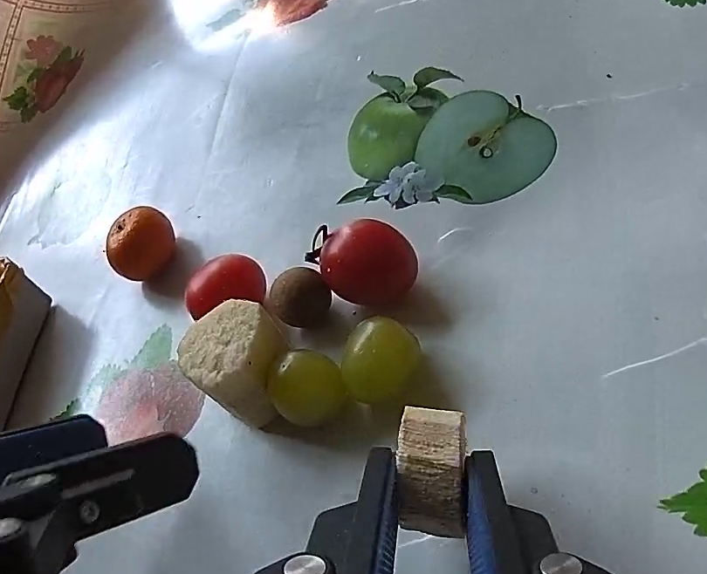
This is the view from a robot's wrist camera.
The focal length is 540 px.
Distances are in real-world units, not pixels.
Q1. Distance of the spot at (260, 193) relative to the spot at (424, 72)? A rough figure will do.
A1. 0.10 m

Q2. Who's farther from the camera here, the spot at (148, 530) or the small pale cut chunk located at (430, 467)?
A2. The spot at (148, 530) lies farther out.

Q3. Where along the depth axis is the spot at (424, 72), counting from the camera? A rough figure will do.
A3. About 0.24 m from the camera.

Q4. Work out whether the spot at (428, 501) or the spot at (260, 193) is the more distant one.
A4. Looks like the spot at (260, 193).

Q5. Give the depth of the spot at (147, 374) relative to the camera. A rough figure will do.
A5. The depth is 0.22 m.

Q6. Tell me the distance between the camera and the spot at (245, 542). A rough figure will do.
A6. I'd estimate 0.16 m.

